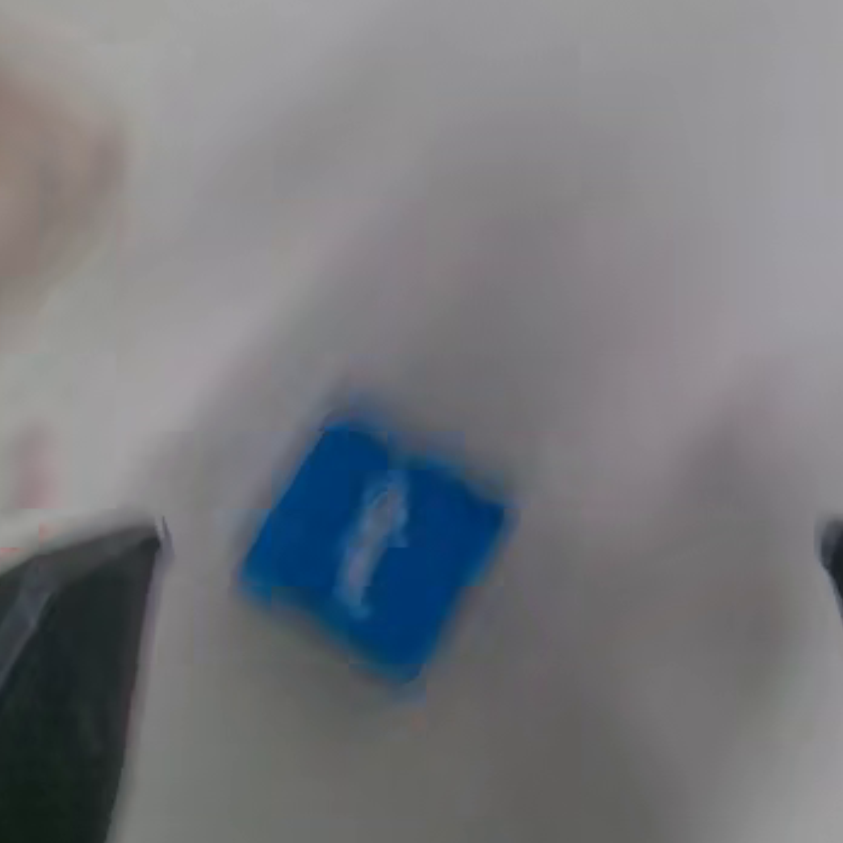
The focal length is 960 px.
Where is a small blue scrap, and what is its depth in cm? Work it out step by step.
Pixel: (374, 541)
Edges: (285, 489), (460, 598)
Apparent size = sqrt((460 - 285)^2 + (598 - 489)^2) = 206 px
True size: about 2.8 cm
Depth = focal length * true size / apparent size = 960 * 2.8 / 206 = 13.0 cm
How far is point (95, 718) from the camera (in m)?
0.078
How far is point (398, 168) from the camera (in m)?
0.154
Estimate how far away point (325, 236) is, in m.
0.151
